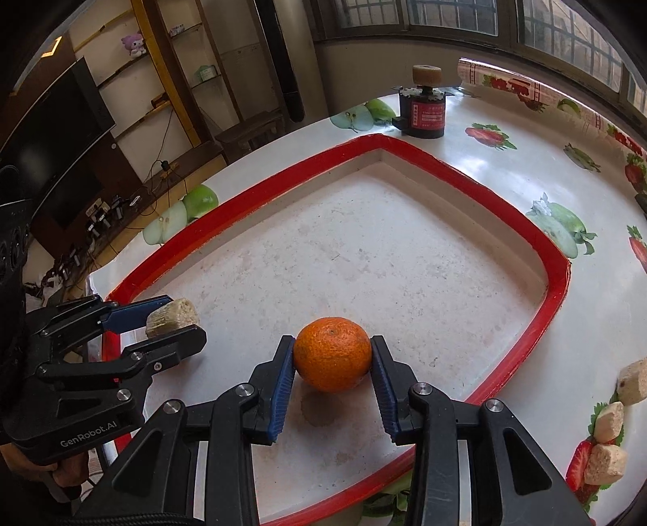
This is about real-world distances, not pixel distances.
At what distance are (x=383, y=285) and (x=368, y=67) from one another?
1.758 metres

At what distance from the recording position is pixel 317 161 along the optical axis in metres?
0.199

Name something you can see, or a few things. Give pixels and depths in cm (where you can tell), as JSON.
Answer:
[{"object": "orange", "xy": [332, 353], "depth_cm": 10.1}, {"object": "tray", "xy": [556, 278]}]

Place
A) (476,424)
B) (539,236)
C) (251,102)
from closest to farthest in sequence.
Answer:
(476,424)
(539,236)
(251,102)

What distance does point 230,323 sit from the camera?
0.502 feet

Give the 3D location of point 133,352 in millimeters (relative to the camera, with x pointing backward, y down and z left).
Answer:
(-97, 39, 104)

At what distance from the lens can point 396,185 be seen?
200 millimetres

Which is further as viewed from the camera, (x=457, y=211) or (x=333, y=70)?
(x=333, y=70)

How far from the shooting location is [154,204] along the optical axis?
125.8cm

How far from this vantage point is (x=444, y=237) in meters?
0.161

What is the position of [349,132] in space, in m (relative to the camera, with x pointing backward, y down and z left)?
(-0.264, -0.176, -0.023)

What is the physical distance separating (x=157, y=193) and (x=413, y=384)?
69.00 inches

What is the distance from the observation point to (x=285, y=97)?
1.431 meters

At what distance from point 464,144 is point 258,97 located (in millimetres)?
1905

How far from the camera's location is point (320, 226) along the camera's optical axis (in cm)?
18.7

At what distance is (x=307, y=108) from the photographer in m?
1.527

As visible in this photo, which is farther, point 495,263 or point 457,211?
point 457,211

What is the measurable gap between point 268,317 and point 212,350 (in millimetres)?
44
